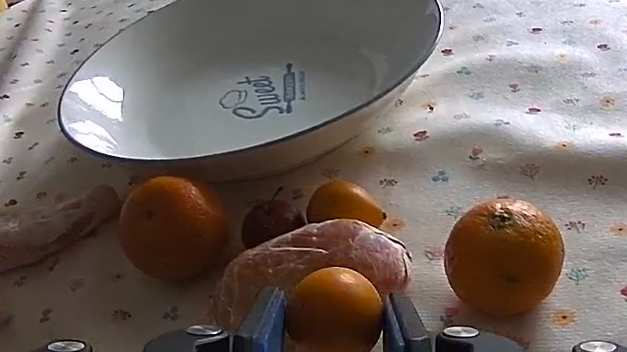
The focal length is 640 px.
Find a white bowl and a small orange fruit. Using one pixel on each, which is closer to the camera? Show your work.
White bowl: pixel (256, 75), depth: about 36.2 cm
Small orange fruit: pixel (331, 305), depth: about 13.3 cm
Comparison: 13.3 < 36.2
Closer: small orange fruit
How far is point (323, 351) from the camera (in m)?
0.133
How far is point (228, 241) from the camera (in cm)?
25.9
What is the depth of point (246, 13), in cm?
39.7
